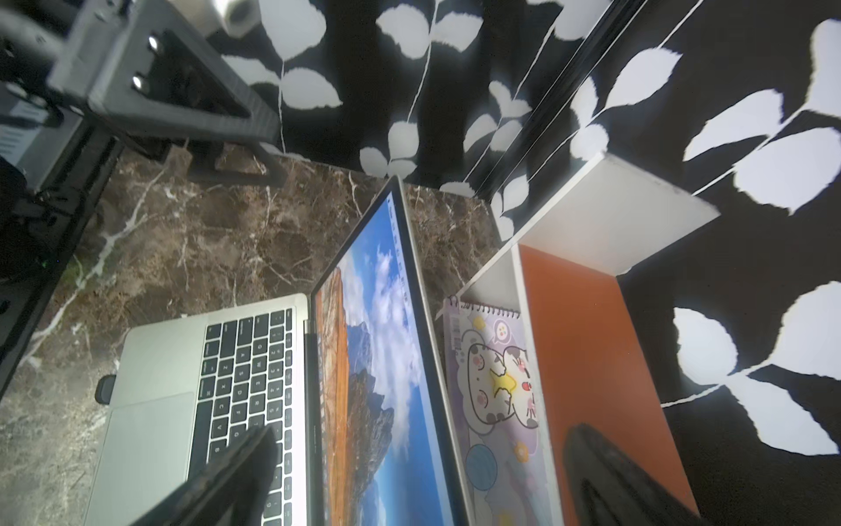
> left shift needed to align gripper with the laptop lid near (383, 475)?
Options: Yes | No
Yes
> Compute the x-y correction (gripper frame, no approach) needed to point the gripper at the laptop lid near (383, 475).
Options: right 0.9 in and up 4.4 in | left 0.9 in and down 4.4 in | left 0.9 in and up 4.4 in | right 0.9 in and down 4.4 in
left 0.9 in and down 4.4 in
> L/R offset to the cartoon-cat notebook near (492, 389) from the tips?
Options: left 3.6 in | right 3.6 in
right 3.6 in
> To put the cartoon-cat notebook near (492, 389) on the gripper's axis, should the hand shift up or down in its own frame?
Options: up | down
down
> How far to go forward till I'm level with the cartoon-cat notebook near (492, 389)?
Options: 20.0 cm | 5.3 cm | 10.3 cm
20.0 cm
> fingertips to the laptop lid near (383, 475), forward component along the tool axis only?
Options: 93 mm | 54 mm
54 mm
